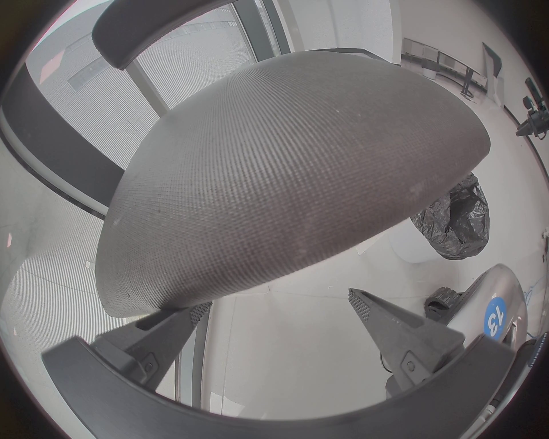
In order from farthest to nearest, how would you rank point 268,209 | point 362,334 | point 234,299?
point 234,299 → point 362,334 → point 268,209

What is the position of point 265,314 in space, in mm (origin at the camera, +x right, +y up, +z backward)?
(-27, -309, -432)

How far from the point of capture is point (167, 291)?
2.38 inches

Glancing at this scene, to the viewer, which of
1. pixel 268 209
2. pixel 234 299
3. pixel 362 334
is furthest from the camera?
pixel 234 299

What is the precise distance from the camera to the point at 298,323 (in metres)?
0.396

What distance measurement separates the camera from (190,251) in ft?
0.200

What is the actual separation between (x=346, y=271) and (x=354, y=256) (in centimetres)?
5.6

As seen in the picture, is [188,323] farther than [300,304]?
No

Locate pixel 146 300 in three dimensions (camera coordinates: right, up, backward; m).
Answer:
(-0.073, -0.046, -0.062)

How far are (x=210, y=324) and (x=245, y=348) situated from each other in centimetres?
16.0

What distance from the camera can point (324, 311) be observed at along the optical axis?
390mm

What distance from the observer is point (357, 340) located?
1.062 feet

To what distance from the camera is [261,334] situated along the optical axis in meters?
0.407

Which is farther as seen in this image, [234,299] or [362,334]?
[234,299]

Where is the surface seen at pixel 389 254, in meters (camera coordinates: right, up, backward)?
(0.370, -0.112, -0.397)

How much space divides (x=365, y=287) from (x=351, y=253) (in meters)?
0.116

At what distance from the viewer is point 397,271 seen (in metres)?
0.368

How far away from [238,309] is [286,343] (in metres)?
0.194

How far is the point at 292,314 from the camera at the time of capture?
412 mm

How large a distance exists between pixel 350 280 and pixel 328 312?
12.0cm

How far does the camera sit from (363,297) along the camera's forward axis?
76 mm

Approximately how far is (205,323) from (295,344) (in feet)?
1.066
